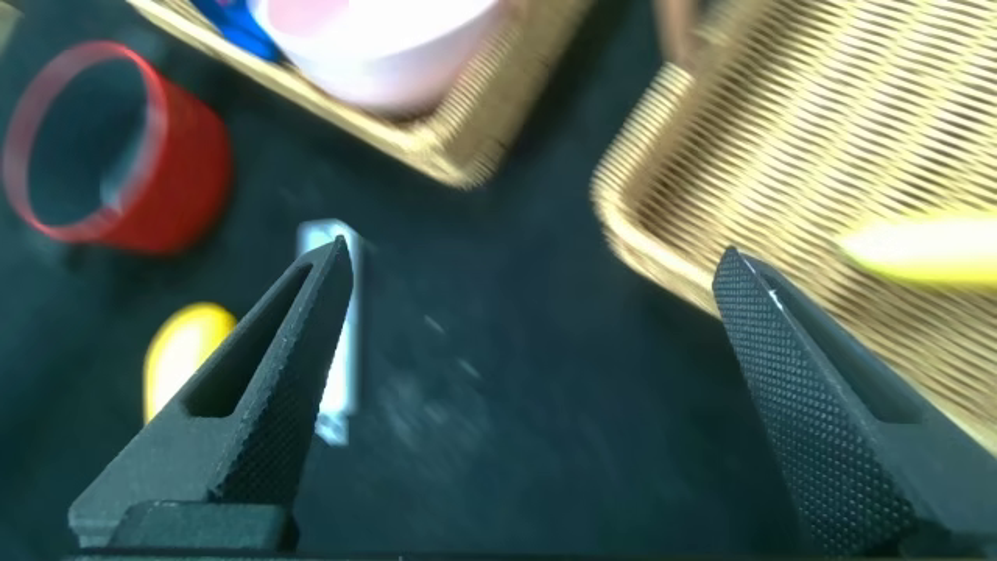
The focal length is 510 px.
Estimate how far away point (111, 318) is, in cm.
42.0
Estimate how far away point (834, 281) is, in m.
0.266
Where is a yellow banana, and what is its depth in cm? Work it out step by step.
Pixel: (927, 257)
Edge pixels: (917, 218), (917, 281)
Apparent span = 281 - 218 = 63 px
True span ≈ 2.8 cm
Depth = focal length · true span / apparent span = 510 · 2.8 / 63 = 22.7 cm
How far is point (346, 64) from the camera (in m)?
0.259
